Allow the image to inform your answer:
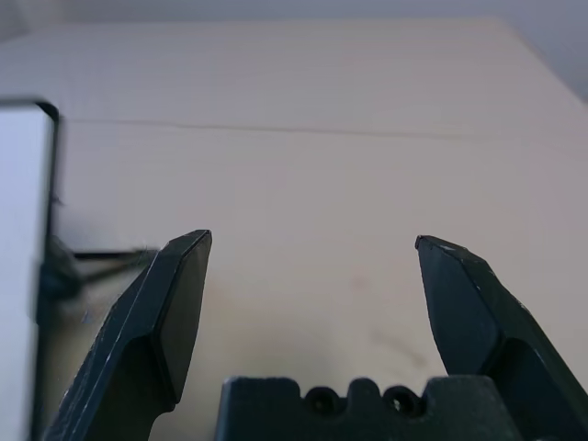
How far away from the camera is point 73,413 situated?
0.190 feet

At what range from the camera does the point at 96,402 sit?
5.9 cm

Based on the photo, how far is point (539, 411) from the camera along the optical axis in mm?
67

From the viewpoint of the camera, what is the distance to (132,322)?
3.00 inches

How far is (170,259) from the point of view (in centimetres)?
9.5
